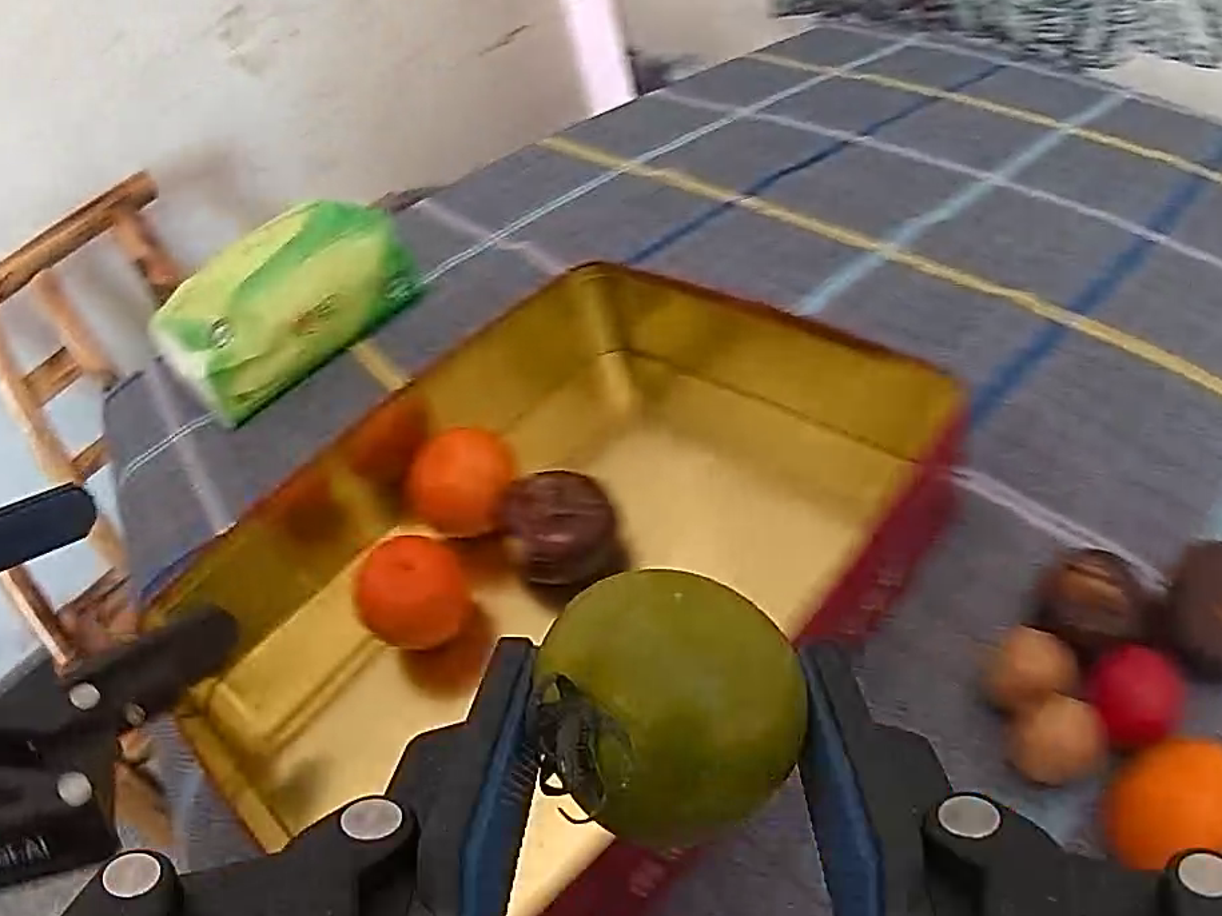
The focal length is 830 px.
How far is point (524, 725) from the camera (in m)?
0.099
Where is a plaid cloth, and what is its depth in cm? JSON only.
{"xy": [1194, 331], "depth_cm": 30.7}
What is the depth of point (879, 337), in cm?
33.5
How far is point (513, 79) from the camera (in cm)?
110.0
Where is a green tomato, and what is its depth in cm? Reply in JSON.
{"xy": [668, 680], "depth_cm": 9.6}
